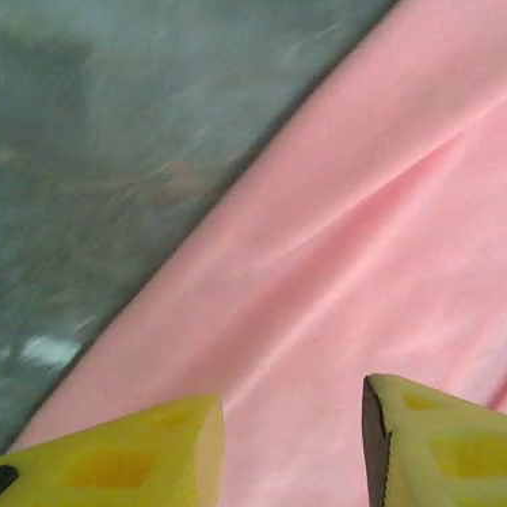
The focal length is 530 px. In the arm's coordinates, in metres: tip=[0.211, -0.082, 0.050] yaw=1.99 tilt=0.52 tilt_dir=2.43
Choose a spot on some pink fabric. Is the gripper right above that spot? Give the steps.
Pink fabric: at (483, 218)
Where the gripper would land: (206, 305)
Error right in the picture ≈ 0.091 m
Error up in the picture ≈ 0.011 m
Picture right, in the arm's axes = (cos(yaw), sin(yaw)) = (cos(1.99), sin(1.99)) = (-0.407, 0.913)
Picture up, in the arm's axes = (-sin(yaw), cos(yaw)) = (-0.913, -0.407)
Move = error right · picture right + error up · picture up = 0.091 · (-0.407, 0.913) + 0.011 · (-0.913, -0.407) = (-0.047, 0.079) m
Goal = tip + move = (0.211, -0.082) + (-0.047, 0.079) = (0.164, -0.003) m
Distance to move = √((-0.047)² + 0.079²) = 0.092 m
Lined up (within 0.02 m)? 0.092 ≥ 0.02, so no
